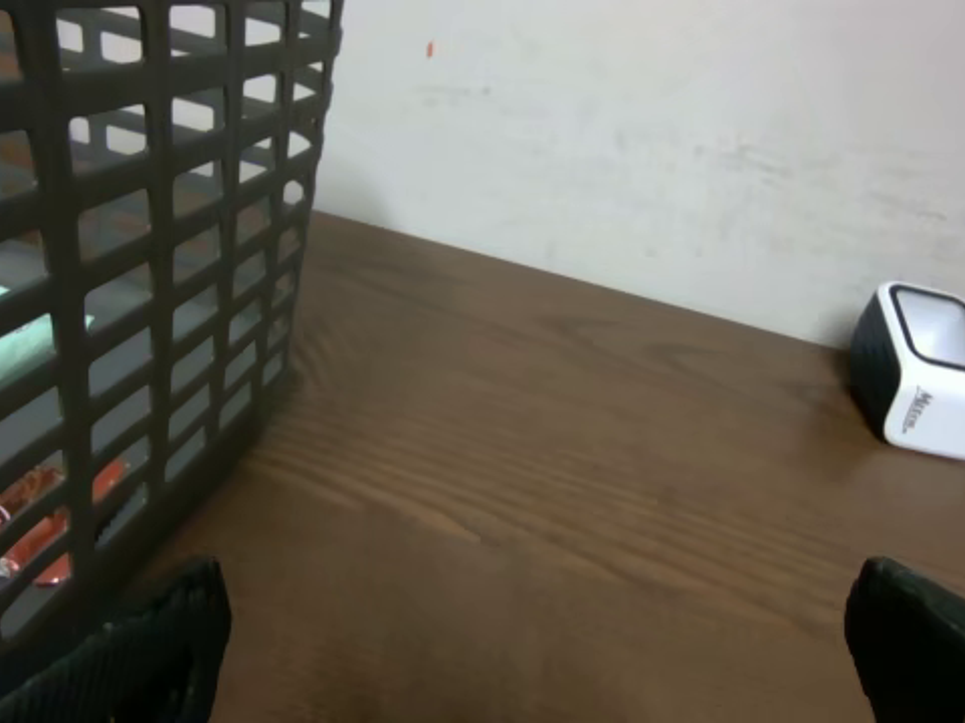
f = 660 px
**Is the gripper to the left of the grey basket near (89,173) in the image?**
no

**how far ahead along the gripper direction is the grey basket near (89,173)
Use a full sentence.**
Only counting the approach direction, the grey basket near (89,173) is forward of the fingertip plane by 3 inches.

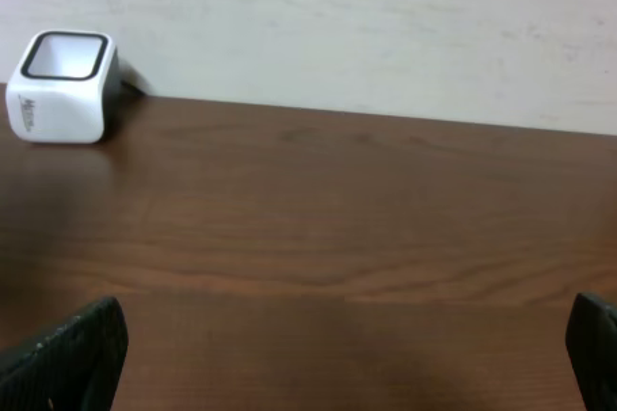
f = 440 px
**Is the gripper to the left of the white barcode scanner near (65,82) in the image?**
no

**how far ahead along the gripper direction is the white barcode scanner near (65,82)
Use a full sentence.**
Only counting the approach direction, the white barcode scanner near (65,82) is forward of the fingertip plane by 14 inches.

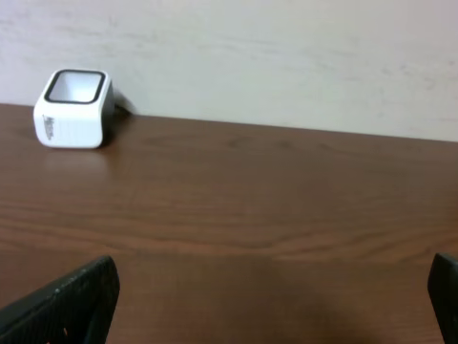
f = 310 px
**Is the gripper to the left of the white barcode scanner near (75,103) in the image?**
no

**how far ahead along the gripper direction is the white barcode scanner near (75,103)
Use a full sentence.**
Only counting the approach direction, the white barcode scanner near (75,103) is forward of the fingertip plane by 14 inches.

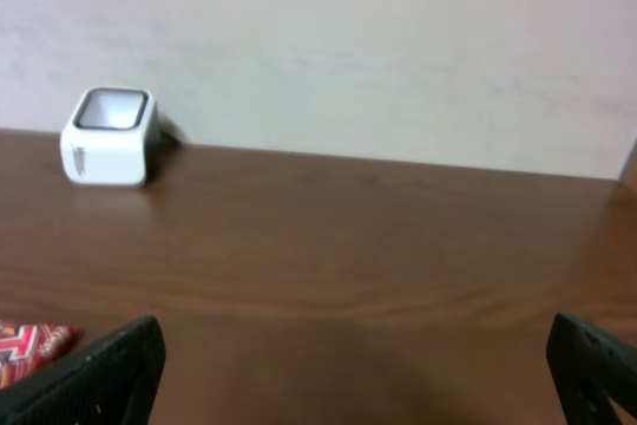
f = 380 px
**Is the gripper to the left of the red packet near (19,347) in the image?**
no

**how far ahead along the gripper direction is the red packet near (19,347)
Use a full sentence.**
Only counting the approach direction, the red packet near (19,347) is forward of the fingertip plane by 5 inches.

